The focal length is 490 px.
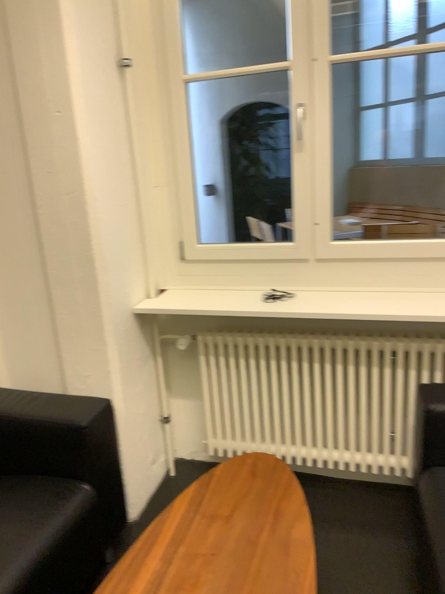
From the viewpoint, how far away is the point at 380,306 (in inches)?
73.4

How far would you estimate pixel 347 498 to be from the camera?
2.18 m

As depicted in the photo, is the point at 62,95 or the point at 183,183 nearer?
the point at 62,95

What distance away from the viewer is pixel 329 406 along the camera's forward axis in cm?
208

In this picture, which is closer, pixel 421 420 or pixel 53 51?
pixel 53 51

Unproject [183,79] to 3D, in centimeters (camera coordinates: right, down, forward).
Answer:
(-17, -94, 219)

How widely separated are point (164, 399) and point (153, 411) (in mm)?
144

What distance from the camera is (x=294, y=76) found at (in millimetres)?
1997

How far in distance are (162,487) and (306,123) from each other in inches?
68.0

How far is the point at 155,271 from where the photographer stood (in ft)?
7.50

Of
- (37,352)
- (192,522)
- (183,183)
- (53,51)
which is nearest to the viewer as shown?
(192,522)

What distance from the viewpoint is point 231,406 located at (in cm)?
225

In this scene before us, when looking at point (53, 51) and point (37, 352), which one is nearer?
point (53, 51)

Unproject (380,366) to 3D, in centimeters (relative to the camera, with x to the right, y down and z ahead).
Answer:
(64, 30, 198)

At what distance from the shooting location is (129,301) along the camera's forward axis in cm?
201

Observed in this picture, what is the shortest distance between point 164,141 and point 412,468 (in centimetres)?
181

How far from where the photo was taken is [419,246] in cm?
199

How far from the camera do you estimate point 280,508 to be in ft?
5.11

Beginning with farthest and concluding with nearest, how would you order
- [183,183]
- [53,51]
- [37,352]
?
[183,183]
[37,352]
[53,51]

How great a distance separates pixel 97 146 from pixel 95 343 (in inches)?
29.7

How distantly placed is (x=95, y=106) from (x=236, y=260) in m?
0.90

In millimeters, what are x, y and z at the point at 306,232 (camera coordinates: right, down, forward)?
(365, -253, 2141)

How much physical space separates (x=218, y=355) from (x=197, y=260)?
0.46 m
